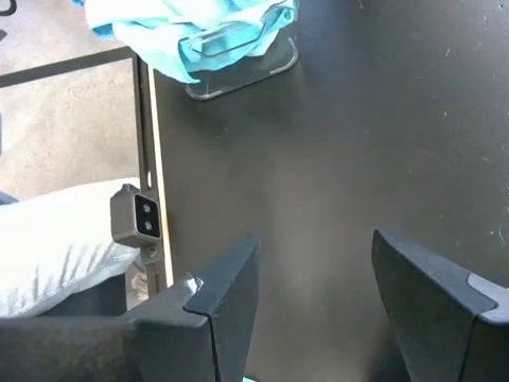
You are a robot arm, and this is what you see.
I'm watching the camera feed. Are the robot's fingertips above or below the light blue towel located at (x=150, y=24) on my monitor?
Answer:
below
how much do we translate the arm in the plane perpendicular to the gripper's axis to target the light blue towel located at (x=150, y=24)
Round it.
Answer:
6 inches to the left and 3 inches up
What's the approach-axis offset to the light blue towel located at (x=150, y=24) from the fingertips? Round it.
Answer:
roughly 10 inches
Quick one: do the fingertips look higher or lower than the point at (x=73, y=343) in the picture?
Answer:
higher
